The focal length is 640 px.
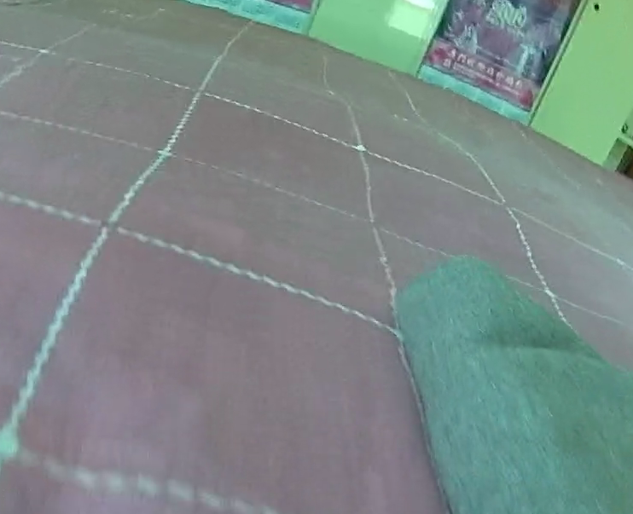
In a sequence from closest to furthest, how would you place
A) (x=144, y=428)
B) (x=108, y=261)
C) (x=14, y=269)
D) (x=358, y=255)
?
(x=144, y=428)
(x=14, y=269)
(x=108, y=261)
(x=358, y=255)

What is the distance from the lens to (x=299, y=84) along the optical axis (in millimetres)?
747

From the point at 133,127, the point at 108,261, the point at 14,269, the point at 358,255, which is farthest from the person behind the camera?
the point at 133,127

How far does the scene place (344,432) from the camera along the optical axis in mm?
216

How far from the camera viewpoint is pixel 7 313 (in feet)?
0.670

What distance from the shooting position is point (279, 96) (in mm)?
630

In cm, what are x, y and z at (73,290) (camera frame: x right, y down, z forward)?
(-9.2, 1.0, 23.1)

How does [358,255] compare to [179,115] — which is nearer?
[358,255]

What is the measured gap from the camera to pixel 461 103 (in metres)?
1.244

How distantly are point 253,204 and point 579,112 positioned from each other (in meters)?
1.890

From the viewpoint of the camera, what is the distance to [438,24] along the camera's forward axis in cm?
182.8

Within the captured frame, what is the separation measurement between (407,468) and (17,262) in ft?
0.555

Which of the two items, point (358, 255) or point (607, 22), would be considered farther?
point (607, 22)

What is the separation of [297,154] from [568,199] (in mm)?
453

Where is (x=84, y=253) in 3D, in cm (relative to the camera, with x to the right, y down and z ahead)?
(-9.7, -0.4, 25.8)

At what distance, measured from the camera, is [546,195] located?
2.439 ft

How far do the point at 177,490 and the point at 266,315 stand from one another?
11.1 centimetres

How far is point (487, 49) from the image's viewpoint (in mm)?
1867

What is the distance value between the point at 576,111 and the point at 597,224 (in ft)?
4.610

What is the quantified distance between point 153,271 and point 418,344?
4.60 inches

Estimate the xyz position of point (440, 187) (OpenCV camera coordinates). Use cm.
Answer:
(11.1, -6.5, 56.6)

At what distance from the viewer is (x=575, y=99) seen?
1949 millimetres

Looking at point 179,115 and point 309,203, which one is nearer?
point 309,203
